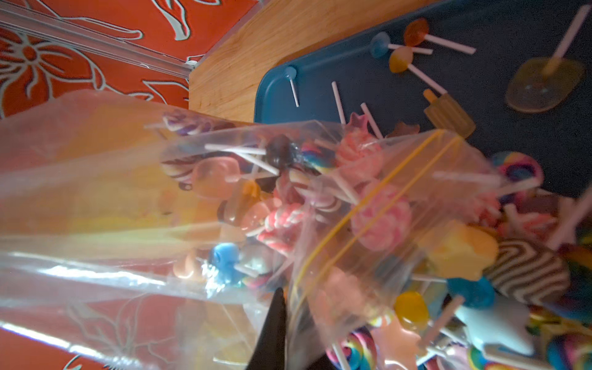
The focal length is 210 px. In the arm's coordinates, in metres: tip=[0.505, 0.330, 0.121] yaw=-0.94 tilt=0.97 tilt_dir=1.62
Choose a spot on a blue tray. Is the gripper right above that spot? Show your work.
Blue tray: pixel (512, 30)
Going straight down, the gripper lands at: (386, 254)
Offset right in the picture ≈ 0.064 m
Offset up in the picture ≈ 0.123 m
Picture right, in the arm's axes = (cos(yaw), sin(yaw)) = (cos(-0.94), sin(-0.94)) = (0.590, -0.808)
Picture up, in the arm's axes = (-sin(yaw), cos(yaw)) = (0.808, 0.590)
Move = offset right * picture right + offset up * picture up = 0.064 * (0.590, -0.808) + 0.123 * (0.808, 0.590) = (0.137, 0.021) m
Goal = tip + move = (0.505, 0.330) + (0.137, 0.021) = (0.642, 0.351) m
Length of the move = sqrt(0.137^2 + 0.021^2) = 0.139 m
Lined up (within 0.02 m)? 0.139 >= 0.02, so no
